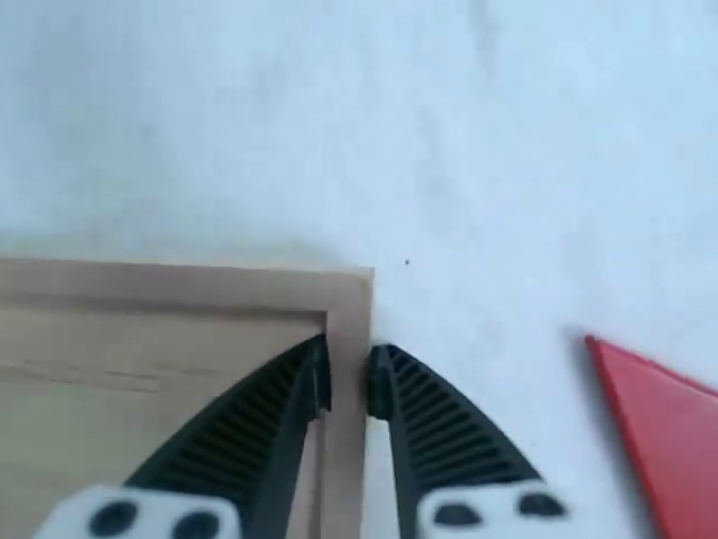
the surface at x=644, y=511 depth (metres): 0.13
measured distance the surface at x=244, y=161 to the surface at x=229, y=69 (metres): 0.02
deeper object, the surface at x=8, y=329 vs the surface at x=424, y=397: surface at x=8, y=329
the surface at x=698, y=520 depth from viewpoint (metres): 0.13
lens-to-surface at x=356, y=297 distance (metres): 0.12
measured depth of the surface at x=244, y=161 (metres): 0.13
